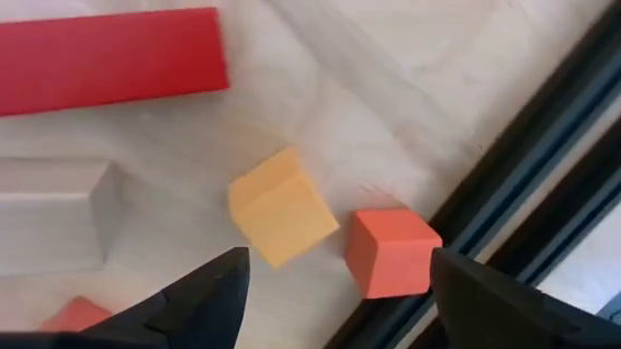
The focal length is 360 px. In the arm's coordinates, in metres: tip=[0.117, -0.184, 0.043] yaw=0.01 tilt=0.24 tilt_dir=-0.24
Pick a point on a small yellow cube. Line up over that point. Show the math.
Small yellow cube: at (280, 209)
Going straight down, the gripper lands at: (317, 220)
Error right in the picture: about -0.014 m
Error up in the picture: about 0.006 m
Picture right, in the arm's axes = (cos(yaw), sin(yaw)) = (cos(0.01), sin(0.01)) = (1.000, 0.010)
Picture up, in the arm's axes = (-sin(yaw), cos(yaw)) = (-0.010, 1.000)
Move = error right * picture right + error up * picture up = -0.014 * (1.000, 0.010) + 0.006 * (-0.010, 1.000) = (-0.014, 0.006) m
Goal = tip + move = (0.117, -0.184) + (-0.014, 0.006) = (0.103, -0.178) m
Distance to move = sqrt((-0.014)^2 + 0.006^2) = 0.015 m
Lined up before moving (within 0.02 m)? 0.015 < 0.02, so yes
